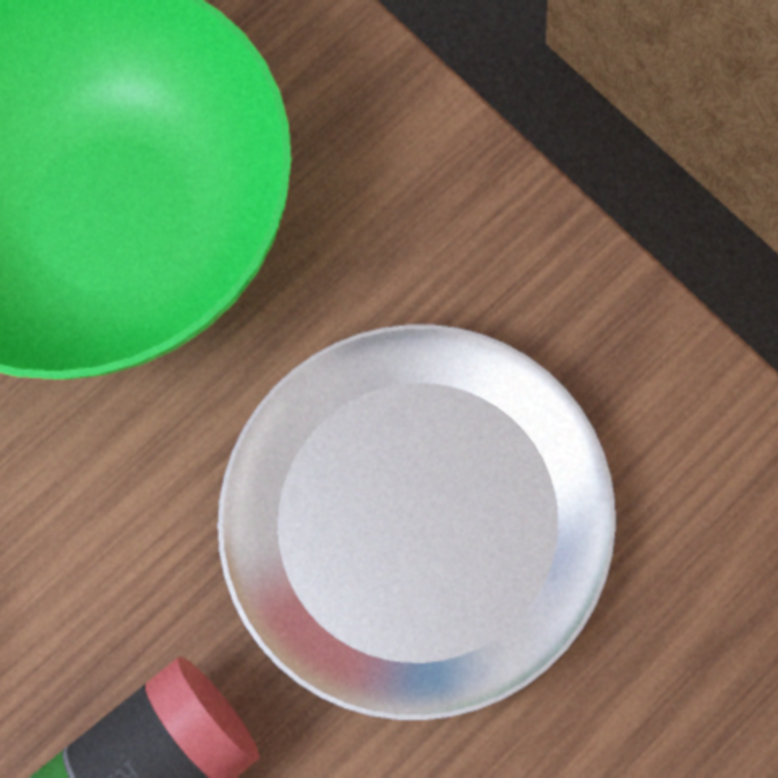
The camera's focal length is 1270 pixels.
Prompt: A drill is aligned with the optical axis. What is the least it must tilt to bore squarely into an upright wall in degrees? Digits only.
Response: 74

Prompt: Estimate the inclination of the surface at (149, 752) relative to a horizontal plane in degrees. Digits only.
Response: 2

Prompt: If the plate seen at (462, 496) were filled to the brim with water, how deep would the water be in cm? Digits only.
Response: 1

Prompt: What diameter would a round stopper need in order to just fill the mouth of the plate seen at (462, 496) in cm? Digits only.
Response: 16

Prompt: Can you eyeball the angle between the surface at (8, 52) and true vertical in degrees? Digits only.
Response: 35

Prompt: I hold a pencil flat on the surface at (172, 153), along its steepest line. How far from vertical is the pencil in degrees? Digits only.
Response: 82

